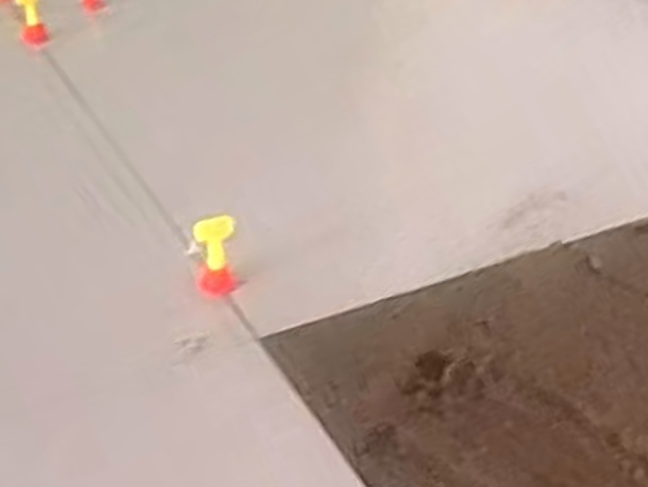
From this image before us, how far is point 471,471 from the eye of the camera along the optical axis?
2.618 feet

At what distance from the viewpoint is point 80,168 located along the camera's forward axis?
1264 millimetres

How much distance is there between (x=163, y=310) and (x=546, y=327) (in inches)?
14.46

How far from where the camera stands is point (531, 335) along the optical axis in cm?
94.4

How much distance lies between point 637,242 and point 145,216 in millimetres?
529

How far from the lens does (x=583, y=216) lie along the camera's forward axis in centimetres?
110.8

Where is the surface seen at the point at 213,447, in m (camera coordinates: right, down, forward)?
(-0.092, 0.170, 0.853)

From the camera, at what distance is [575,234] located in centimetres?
108.0

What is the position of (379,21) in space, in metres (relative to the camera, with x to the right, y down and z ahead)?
(0.087, -0.351, 1.660)

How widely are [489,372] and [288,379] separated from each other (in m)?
0.177

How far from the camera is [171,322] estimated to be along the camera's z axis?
3.228ft

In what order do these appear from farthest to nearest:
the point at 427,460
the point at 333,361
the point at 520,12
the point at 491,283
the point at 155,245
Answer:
the point at 520,12
the point at 155,245
the point at 491,283
the point at 333,361
the point at 427,460

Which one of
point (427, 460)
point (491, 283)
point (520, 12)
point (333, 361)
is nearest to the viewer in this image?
point (427, 460)

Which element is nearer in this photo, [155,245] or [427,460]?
[427,460]

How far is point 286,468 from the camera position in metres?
0.814

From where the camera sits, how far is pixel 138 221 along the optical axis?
3.771 feet

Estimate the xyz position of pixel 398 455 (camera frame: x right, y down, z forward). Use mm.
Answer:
(59, 168, 809)

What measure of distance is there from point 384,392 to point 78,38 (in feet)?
2.948

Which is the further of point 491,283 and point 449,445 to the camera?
point 491,283

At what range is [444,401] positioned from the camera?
86.8 cm

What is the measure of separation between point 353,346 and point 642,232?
0.361 metres

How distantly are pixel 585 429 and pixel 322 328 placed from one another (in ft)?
0.825
